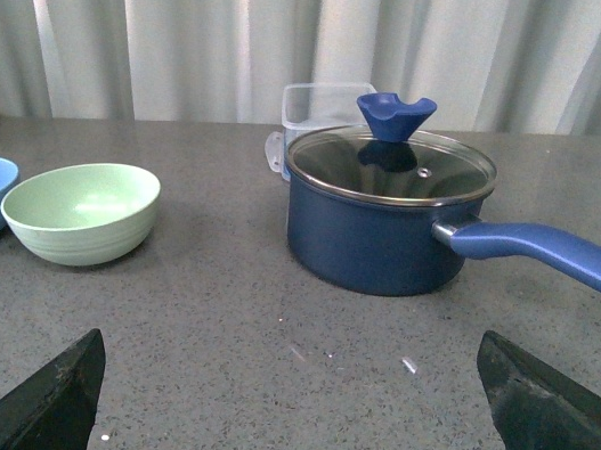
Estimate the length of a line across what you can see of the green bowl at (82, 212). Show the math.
Real span ~ 12.3 cm
Edge pixels: (1, 214), (155, 214)
Apparent span = 155 - 1 = 154 px
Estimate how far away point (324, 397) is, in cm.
27.7
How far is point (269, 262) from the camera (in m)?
0.41
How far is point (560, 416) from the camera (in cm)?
7.7
